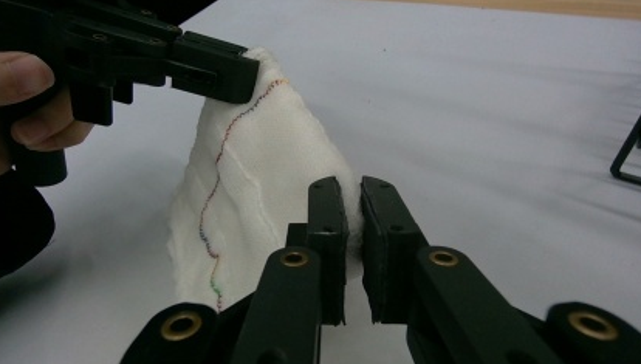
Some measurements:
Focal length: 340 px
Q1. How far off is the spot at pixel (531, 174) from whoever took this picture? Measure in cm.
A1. 20.8 centimeters

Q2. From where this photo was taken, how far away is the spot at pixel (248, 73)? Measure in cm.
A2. 16.6 centimeters

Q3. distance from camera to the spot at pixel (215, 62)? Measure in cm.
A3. 16.0 centimeters

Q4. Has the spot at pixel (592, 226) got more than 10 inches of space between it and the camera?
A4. no

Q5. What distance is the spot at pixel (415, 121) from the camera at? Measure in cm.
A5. 26.2 centimeters

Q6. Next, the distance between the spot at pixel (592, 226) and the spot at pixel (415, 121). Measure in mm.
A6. 131 millimeters

